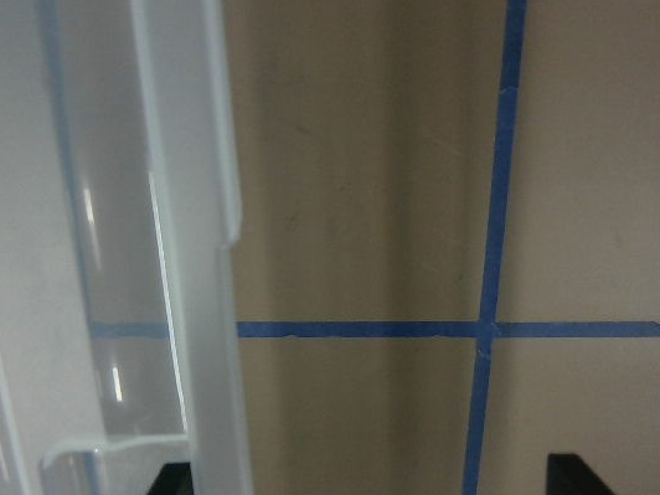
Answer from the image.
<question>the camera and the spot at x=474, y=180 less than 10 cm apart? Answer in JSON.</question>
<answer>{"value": false}</answer>
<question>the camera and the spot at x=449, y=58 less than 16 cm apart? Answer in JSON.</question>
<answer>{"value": false}</answer>
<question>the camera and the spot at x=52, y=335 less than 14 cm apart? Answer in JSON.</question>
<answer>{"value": false}</answer>
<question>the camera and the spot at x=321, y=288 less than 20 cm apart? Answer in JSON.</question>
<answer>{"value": false}</answer>
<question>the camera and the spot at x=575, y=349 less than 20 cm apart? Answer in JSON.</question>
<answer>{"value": false}</answer>
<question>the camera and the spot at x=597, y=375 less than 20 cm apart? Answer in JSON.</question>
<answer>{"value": false}</answer>
